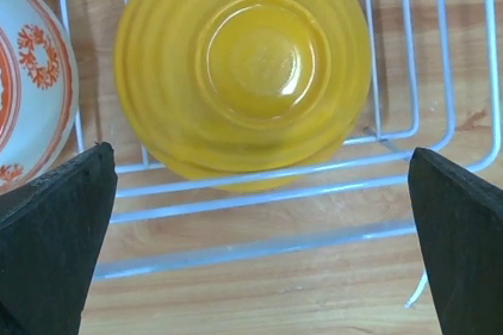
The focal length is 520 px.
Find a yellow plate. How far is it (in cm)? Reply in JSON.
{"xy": [241, 50], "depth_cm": 20.5}
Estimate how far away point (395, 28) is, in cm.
29.4
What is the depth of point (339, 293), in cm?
29.3
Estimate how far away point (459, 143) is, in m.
0.303
